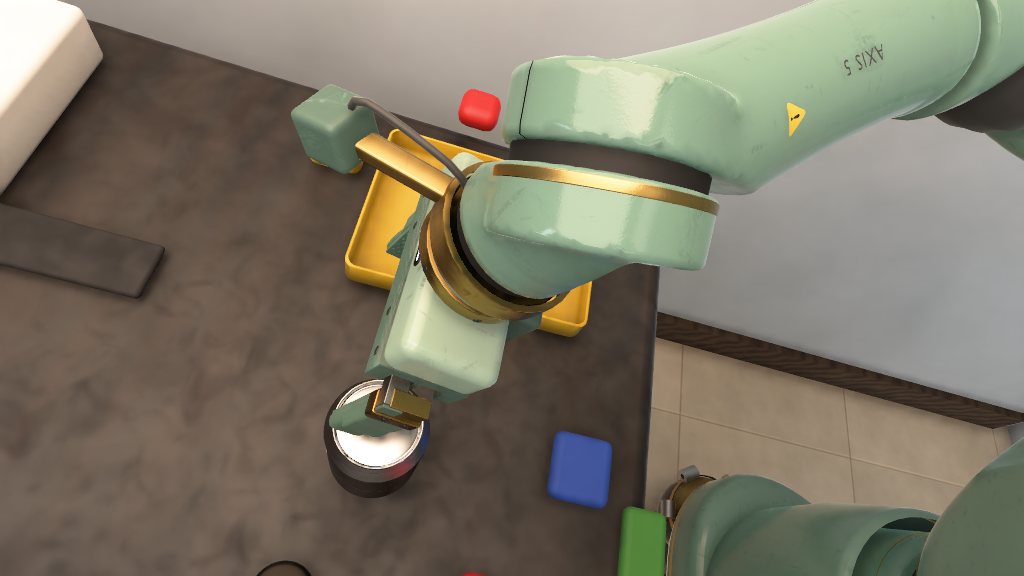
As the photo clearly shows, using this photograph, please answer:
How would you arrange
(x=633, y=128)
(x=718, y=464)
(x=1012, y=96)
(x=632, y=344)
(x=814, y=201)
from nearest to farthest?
(x=633, y=128), (x=1012, y=96), (x=632, y=344), (x=814, y=201), (x=718, y=464)

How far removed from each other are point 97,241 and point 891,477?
1.657 metres

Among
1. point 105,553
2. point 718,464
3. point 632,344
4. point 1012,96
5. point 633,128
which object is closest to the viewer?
point 633,128

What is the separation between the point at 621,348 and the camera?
55.7 centimetres

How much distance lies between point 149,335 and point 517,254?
0.389 meters

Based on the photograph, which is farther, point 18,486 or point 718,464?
point 718,464

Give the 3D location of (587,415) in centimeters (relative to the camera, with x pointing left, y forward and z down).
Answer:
(-6.7, 52.0, 11.3)

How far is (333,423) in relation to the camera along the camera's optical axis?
33.2 centimetres

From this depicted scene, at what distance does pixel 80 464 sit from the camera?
41.4 centimetres

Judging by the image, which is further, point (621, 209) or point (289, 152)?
point (289, 152)

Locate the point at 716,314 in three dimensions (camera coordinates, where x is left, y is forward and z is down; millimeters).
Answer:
(-466, 1332, 60)

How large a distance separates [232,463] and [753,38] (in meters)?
0.433

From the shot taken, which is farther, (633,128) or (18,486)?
(18,486)

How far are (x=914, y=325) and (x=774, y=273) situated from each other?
35.2 centimetres

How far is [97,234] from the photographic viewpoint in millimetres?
478

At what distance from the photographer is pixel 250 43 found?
87.4 cm

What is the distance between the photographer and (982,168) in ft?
2.743

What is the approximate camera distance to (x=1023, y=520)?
1.711ft

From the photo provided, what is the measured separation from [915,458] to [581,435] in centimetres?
139.2

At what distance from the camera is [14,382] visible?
0.427m

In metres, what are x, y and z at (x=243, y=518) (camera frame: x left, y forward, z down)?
(0.194, 0.423, 0.167)

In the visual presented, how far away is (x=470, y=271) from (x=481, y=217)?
3.1 cm

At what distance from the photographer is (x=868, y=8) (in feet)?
0.770
